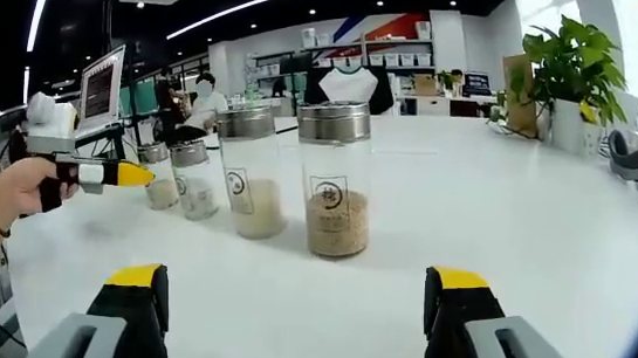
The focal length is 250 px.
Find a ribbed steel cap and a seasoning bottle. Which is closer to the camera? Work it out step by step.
Ribbed steel cap: pixel (341, 121), depth ~ 15.7 cm
Seasoning bottle: pixel (190, 162), depth ~ 25.3 cm
Compare the depths: 15.7 < 25.3
Closer to the camera: ribbed steel cap
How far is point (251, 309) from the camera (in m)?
0.141
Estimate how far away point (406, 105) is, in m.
2.735
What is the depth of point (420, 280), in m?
0.147
